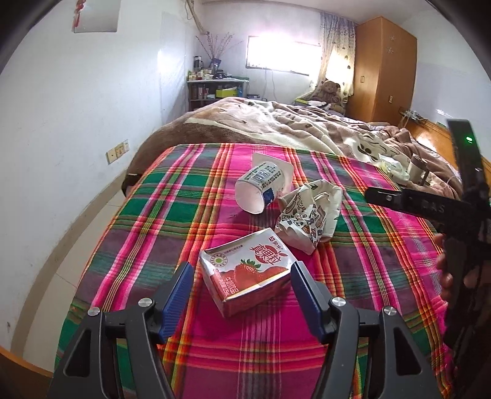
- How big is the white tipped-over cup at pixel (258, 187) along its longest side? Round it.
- 7 centimetres
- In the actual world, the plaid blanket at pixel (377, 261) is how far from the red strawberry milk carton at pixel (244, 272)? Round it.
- 17 centimetres
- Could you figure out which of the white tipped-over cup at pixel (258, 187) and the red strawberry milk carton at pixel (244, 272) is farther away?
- the white tipped-over cup
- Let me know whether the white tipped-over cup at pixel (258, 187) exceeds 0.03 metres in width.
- yes
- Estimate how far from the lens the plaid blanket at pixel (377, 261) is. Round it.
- 19 centimetres
